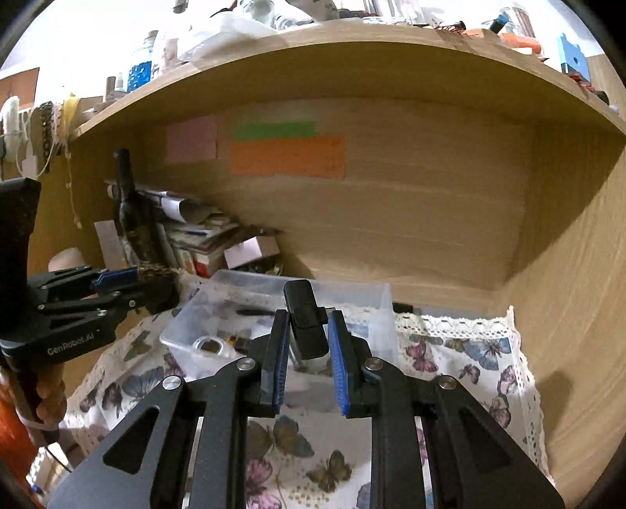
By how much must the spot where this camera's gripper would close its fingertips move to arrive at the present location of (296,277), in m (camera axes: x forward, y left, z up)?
(0.332, 0.021, 0.003)

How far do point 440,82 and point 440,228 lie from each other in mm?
232

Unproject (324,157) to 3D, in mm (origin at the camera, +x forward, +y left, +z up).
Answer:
(347, -27, 156)

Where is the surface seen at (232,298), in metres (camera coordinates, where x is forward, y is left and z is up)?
(0.380, 0.122, -0.064)

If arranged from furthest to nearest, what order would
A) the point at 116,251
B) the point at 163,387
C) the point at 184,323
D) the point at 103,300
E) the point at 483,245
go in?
the point at 116,251, the point at 483,245, the point at 184,323, the point at 103,300, the point at 163,387

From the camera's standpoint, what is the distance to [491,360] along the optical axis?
0.250m

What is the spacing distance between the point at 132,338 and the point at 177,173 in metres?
0.341

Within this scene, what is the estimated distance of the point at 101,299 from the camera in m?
0.110

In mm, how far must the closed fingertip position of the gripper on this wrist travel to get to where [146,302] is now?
117

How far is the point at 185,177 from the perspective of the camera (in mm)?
439

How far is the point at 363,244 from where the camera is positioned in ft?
1.288

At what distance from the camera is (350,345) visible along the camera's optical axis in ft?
0.288

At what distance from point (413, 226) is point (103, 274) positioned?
15.64 inches

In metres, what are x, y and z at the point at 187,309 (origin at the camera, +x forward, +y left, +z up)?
(0.276, 0.150, -0.064)

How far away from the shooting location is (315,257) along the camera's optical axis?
17.04 inches

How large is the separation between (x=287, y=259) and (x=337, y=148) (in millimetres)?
218

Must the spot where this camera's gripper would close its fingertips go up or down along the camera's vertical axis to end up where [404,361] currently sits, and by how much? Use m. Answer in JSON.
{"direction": "down", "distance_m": 0.095}

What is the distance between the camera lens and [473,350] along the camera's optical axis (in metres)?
0.274

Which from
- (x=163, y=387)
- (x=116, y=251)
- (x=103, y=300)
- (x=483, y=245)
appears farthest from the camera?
(x=116, y=251)

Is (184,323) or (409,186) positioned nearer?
(184,323)

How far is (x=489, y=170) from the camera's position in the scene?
26.4cm

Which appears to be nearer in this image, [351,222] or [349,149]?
[349,149]

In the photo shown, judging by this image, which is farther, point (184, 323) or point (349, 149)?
point (349, 149)

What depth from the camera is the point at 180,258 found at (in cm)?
38.4

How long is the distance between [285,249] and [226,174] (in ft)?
0.587

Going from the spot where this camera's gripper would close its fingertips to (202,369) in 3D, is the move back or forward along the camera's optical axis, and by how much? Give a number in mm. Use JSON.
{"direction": "forward", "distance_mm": 106}

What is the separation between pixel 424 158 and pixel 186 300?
45.7 centimetres
